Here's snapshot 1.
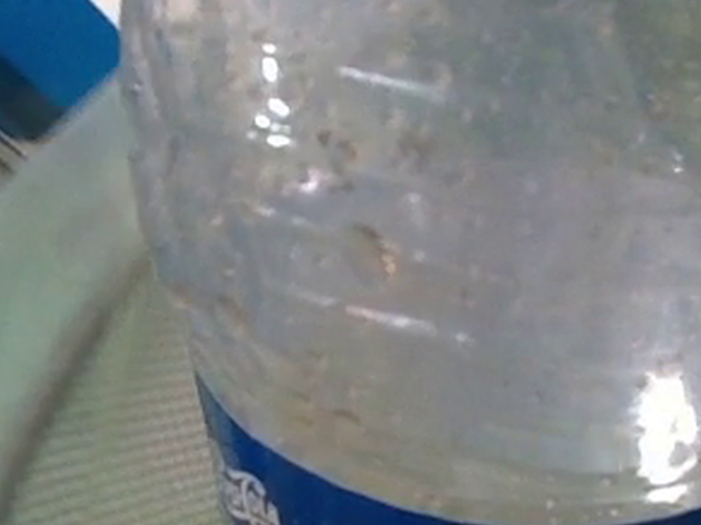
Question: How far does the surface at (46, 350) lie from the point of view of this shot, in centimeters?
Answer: 22.4 cm.

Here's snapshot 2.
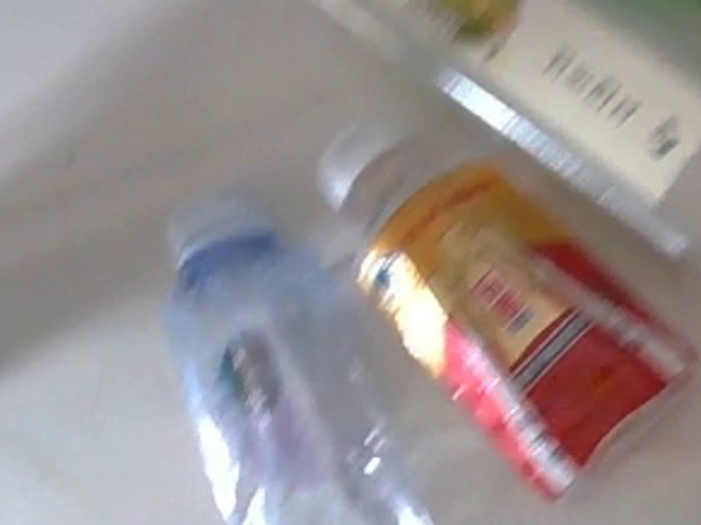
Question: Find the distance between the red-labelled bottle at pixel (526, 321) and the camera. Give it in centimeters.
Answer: 25.3 cm.

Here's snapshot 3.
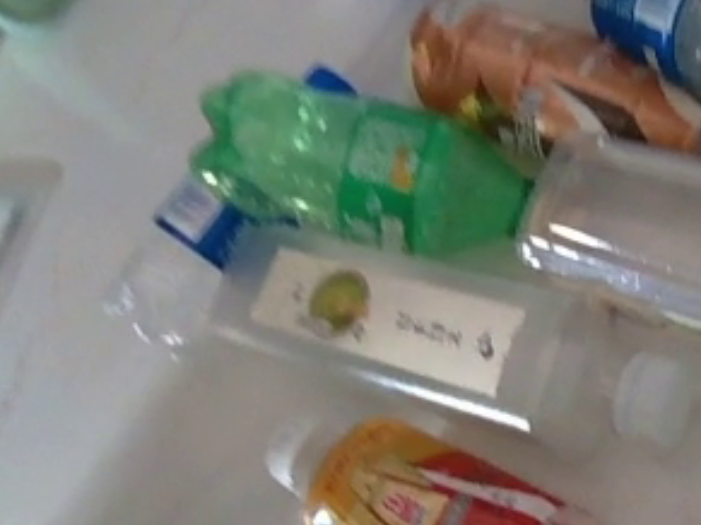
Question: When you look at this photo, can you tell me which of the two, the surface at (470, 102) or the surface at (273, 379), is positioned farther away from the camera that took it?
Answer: The surface at (273, 379).

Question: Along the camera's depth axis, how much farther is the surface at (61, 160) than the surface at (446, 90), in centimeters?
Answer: 23.3 cm.

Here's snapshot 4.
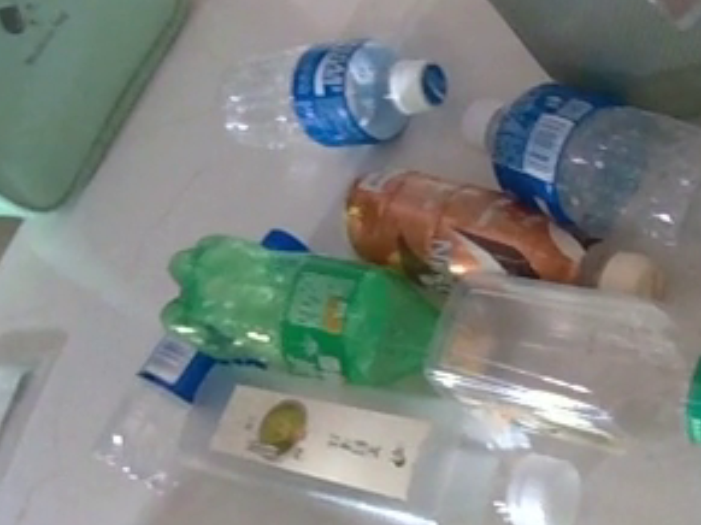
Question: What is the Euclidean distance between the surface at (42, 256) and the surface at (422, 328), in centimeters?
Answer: 43.6 cm.

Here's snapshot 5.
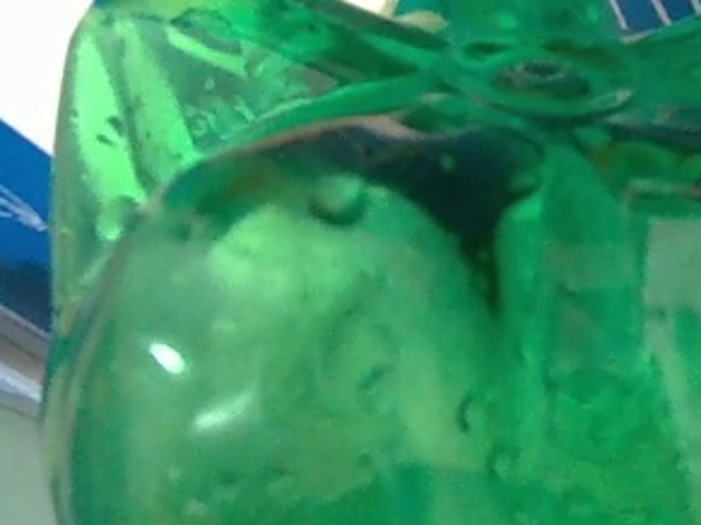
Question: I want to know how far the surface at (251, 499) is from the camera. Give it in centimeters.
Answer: 5.6 cm.

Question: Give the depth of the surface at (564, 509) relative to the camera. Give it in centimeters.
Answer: 5.4 cm.

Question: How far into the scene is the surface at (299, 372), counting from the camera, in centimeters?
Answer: 5.5 cm.

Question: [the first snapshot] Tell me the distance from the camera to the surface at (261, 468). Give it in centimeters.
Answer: 6.5 cm.

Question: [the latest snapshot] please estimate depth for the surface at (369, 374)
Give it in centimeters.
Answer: 5.4 cm.

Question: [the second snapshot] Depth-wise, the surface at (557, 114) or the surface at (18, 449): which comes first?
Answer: The surface at (557, 114).

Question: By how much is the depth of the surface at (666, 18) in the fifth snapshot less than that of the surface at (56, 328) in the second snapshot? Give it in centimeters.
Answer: 13.9 cm.

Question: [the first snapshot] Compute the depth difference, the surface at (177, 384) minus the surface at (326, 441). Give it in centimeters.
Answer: 17.6 cm.

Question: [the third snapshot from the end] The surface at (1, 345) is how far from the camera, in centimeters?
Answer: 58.6 cm.

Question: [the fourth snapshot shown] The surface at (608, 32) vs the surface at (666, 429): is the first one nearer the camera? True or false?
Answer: False.

